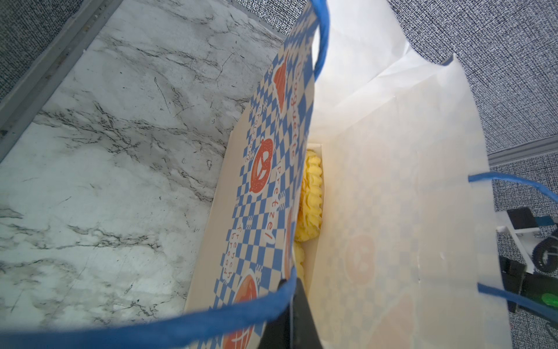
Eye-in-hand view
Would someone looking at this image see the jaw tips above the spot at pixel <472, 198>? No.
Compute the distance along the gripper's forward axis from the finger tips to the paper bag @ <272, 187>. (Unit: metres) The paper bag @ <272, 187>: 0.037 meters.
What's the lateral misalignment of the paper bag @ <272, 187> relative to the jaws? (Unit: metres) My estimate is 0.006 meters left.
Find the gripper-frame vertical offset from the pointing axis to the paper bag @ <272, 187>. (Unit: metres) Should be 0.032 meters up.
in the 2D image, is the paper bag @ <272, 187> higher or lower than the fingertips The paper bag @ <272, 187> is higher in the 2D image.
